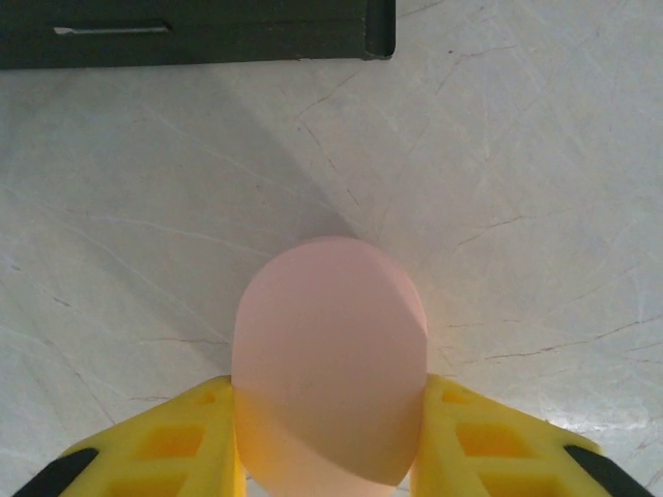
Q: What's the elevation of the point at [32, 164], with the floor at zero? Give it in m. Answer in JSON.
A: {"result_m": 0.000}
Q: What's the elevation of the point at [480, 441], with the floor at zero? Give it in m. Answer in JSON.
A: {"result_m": 0.039}
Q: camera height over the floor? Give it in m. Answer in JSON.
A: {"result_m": 0.104}
